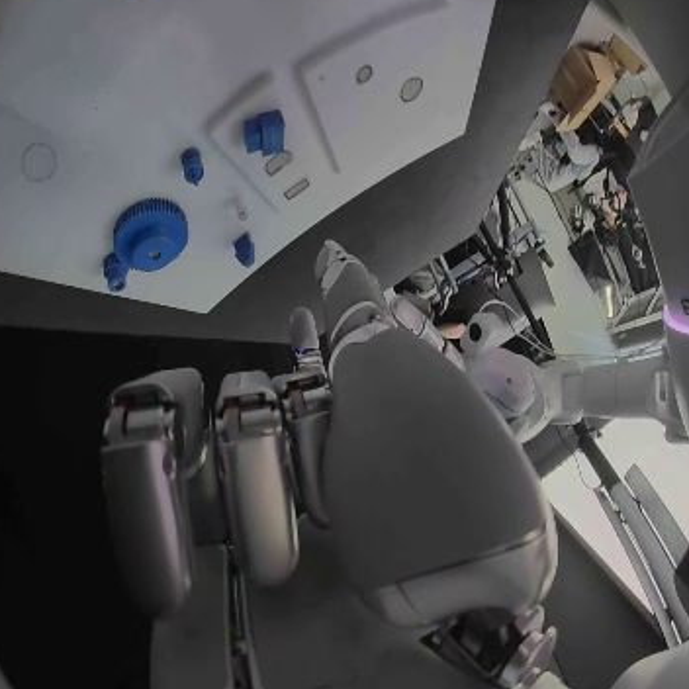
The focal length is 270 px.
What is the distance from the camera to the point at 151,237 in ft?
0.54

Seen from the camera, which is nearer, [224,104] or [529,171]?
[224,104]

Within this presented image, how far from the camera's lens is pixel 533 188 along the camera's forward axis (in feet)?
9.06

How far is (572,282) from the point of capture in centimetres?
265.8

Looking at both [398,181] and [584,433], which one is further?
[584,433]

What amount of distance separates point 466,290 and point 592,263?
2597 mm

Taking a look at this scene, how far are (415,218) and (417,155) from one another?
0.17m

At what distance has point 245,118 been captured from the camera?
144 millimetres

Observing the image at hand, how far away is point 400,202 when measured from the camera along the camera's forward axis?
370 mm

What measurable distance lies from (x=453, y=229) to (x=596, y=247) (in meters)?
3.57

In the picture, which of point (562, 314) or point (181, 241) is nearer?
point (181, 241)

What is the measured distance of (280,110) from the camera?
154 millimetres

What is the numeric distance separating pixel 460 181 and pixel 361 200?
20.2 cm

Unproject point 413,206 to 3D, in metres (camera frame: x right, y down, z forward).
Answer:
(0.112, -0.184, 0.399)

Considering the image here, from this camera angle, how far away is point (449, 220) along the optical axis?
1.707 feet

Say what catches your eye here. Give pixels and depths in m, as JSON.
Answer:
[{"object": "whole gear", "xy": [151, 233], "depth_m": 0.164}]

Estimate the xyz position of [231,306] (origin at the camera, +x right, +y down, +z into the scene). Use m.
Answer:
(-0.170, -0.046, 0.376)

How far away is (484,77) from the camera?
0.20 metres
